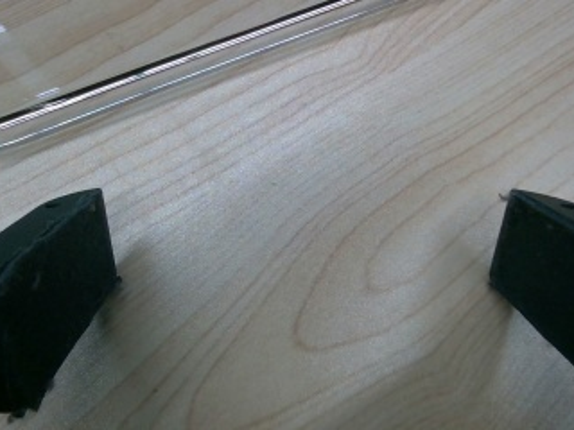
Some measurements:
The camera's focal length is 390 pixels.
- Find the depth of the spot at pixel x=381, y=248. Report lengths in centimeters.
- Roughly 12.9 centimeters.
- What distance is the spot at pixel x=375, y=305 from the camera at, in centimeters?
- Roughly 12.2 centimeters.
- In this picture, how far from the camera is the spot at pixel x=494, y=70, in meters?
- Roughly 0.160 meters.
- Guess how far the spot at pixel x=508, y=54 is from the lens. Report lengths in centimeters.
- Roughly 16.4 centimeters.
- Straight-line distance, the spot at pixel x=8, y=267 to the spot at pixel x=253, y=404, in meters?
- Roughly 0.076 meters.
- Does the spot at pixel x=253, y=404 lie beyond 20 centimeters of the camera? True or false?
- False.
